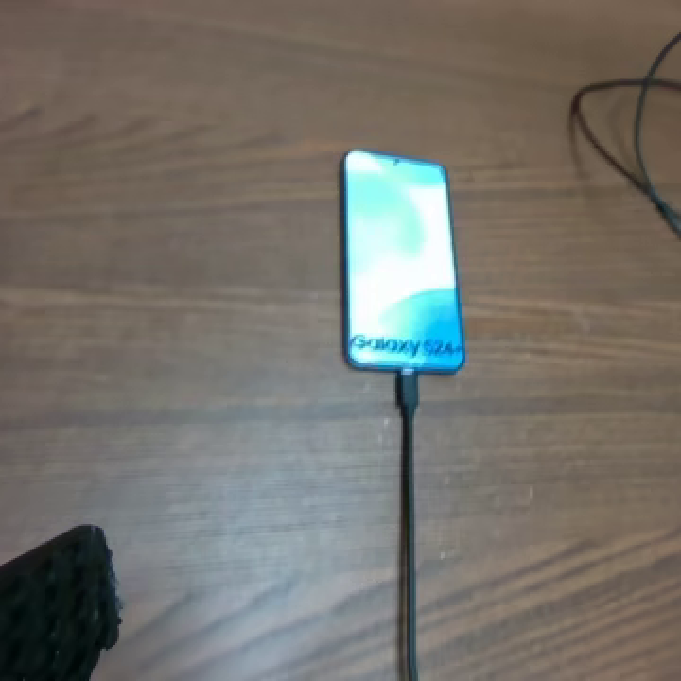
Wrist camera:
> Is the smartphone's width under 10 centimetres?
yes
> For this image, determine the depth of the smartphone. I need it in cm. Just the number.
39.5
